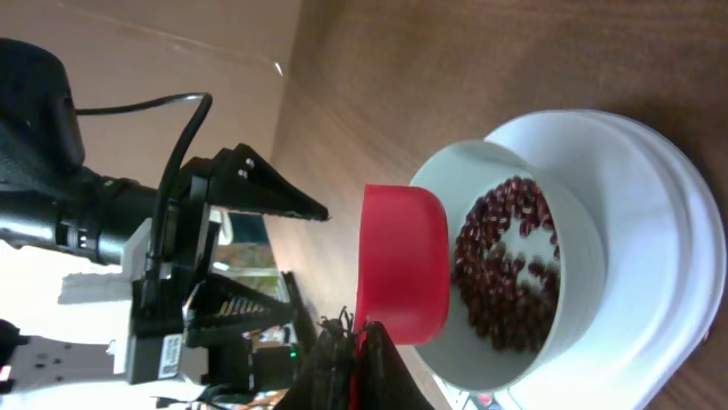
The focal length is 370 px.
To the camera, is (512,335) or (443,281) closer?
(443,281)

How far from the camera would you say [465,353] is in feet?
0.659

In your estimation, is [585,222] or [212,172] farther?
[212,172]

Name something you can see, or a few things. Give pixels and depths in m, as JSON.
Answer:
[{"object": "scoop", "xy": [400, 264], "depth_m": 0.114}, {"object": "beans", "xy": [507, 268], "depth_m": 0.203}]

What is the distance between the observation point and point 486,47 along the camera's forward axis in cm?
29.7

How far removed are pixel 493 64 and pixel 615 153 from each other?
0.501 ft

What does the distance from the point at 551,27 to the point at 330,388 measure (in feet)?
0.886

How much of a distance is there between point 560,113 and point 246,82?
2.756ft

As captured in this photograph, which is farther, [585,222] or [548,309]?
[548,309]

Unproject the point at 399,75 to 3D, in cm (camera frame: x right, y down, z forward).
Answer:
(4.4, -14.5, 41.8)

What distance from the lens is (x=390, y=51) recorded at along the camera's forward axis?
17.41 inches

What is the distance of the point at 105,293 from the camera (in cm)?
17.6

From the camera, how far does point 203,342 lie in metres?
0.266

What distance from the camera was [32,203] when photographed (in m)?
0.221

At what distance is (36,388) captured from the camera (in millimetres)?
366

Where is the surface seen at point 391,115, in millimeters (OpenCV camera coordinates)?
(36, -102, 426)

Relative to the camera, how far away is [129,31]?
77.1 centimetres

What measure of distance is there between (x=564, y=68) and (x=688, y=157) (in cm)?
9.2
